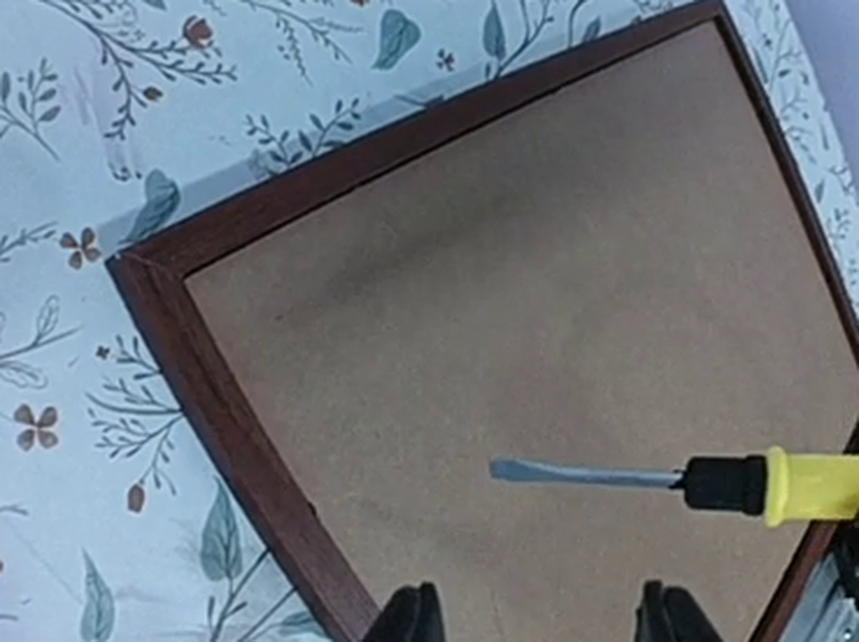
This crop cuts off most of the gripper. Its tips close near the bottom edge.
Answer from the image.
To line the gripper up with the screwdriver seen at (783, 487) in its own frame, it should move 5.5 cm right and 4.2 cm down.
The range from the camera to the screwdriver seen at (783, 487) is 17.0 cm.
